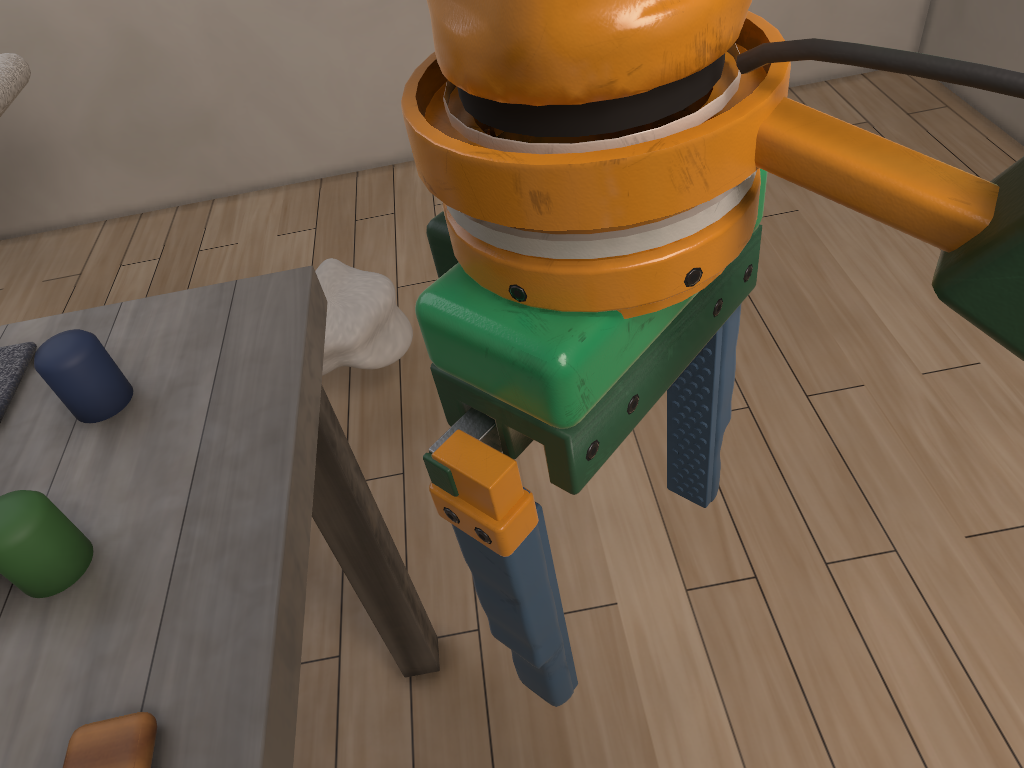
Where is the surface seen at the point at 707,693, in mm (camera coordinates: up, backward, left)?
(-474, -1144, -300)

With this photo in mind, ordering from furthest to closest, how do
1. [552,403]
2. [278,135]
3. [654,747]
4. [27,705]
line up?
[278,135] > [654,747] > [27,705] > [552,403]

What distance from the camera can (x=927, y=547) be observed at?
4.135 feet

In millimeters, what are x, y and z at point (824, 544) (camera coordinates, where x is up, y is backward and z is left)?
(-278, -1290, -540)

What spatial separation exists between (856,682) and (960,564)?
0.288 m

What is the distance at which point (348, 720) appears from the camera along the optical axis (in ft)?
3.908

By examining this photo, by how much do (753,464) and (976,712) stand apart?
51.9 centimetres

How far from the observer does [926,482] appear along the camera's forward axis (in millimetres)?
1347

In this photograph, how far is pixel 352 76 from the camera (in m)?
2.237

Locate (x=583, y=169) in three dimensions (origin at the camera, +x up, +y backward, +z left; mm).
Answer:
(32, -112, -11)

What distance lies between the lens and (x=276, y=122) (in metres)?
2.304

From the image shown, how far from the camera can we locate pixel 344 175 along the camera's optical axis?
244.3cm

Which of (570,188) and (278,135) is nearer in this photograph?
(570,188)

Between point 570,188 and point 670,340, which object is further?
point 670,340

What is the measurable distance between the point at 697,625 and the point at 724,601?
0.211 ft

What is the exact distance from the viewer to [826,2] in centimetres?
226.6

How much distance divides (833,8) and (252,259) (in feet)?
6.266

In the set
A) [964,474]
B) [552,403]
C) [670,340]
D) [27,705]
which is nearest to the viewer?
[552,403]

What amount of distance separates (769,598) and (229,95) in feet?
6.628

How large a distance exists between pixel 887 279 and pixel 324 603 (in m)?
1.424

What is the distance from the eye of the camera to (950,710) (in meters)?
1.080

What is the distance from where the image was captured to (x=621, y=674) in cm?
118.2

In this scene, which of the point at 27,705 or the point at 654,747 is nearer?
the point at 27,705
